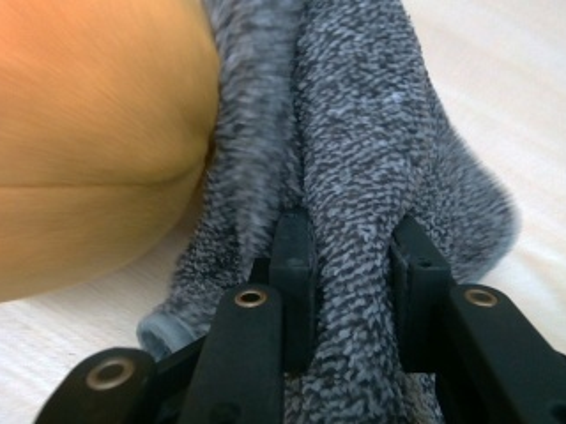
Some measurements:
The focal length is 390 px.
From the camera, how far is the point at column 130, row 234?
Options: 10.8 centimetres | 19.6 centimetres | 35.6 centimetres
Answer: 10.8 centimetres
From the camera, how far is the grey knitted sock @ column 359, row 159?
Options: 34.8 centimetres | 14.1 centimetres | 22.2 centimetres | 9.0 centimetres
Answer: 9.0 centimetres
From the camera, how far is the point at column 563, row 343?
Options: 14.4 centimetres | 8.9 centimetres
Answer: 14.4 centimetres
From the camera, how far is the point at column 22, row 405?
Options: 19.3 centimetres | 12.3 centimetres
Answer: 12.3 centimetres
